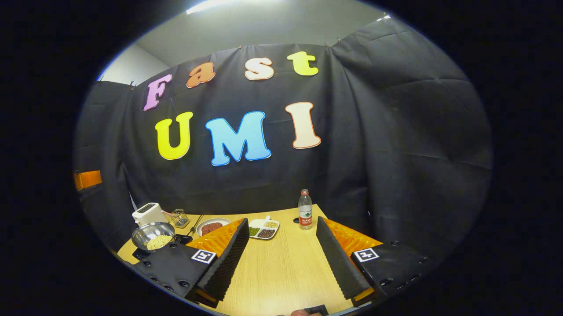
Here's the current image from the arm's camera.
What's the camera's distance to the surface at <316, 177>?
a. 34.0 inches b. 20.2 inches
a
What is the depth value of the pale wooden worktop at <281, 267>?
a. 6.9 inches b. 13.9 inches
b
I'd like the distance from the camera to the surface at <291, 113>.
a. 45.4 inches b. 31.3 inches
b
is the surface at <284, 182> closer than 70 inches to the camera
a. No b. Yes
b
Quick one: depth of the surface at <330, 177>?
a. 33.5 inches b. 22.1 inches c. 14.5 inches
a
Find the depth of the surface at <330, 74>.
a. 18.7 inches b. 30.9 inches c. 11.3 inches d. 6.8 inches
b
